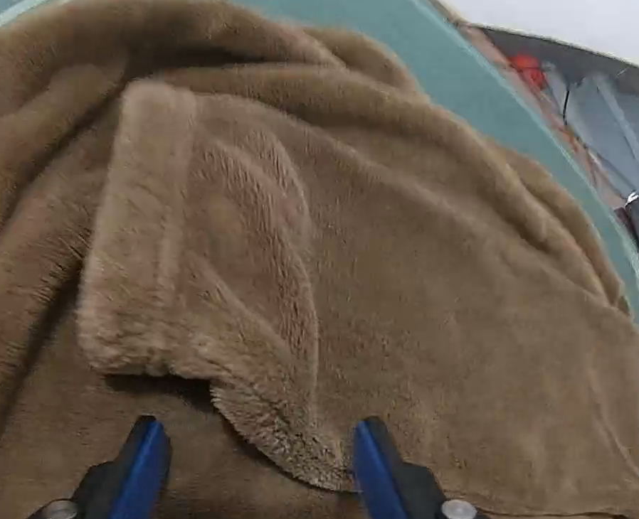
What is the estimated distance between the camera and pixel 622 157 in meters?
1.314

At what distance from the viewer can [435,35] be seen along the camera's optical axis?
0.425 m

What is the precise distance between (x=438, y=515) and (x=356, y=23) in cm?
35.8

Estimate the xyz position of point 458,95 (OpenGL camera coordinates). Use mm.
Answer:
(132, 153, -374)

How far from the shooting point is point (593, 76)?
1.510 metres

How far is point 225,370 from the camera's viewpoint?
0.385 ft

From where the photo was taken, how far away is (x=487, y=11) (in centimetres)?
145.3

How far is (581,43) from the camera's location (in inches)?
56.17

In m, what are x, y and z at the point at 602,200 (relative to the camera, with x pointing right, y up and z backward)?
(0.430, 0.100, -0.559)

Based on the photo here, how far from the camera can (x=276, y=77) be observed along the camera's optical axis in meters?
0.186

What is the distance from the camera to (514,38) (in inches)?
58.36

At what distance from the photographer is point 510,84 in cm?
50.4

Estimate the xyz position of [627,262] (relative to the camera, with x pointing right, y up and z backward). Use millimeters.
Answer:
(455, 11, -528)
